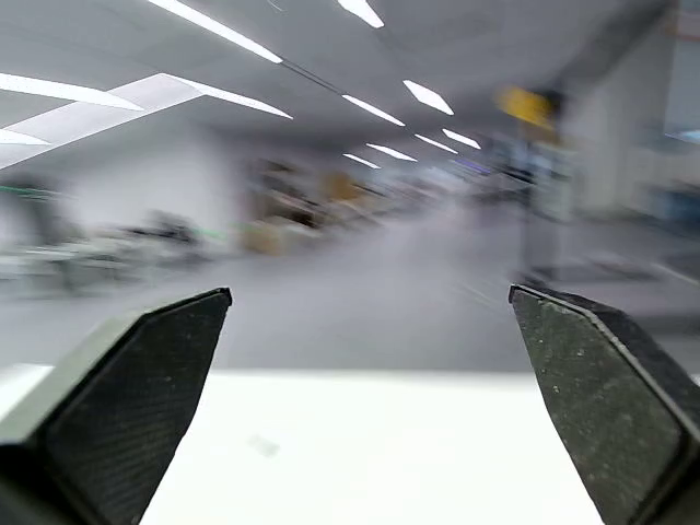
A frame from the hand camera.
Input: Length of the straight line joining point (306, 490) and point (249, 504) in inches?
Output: 2.1 in
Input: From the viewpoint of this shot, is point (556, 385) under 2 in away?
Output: no
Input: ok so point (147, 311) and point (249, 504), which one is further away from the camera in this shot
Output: point (249, 504)
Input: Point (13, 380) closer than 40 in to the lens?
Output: yes
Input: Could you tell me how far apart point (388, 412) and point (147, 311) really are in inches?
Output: 14.7 in
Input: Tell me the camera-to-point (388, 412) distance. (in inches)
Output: 15.7 in
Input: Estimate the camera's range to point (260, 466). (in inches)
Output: 13.8 in
